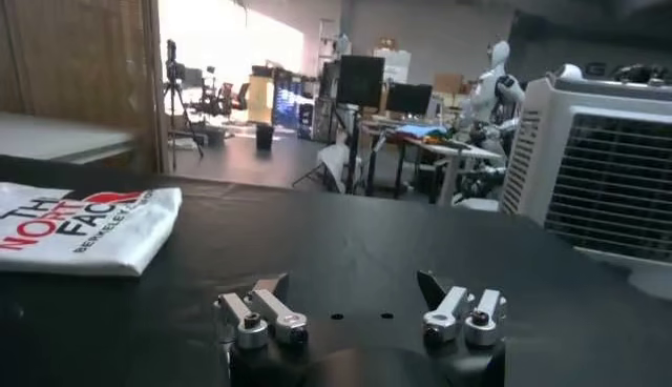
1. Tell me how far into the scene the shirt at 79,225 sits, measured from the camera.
44.6 cm, roughly.
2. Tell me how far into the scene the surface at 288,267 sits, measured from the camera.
45.7 cm, roughly.
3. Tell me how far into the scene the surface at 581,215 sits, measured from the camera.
119.4 cm, roughly.
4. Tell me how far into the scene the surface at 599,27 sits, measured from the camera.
611.9 cm, roughly.
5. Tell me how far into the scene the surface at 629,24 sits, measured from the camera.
607.2 cm, roughly.
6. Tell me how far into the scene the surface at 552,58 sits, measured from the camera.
628.6 cm, roughly.
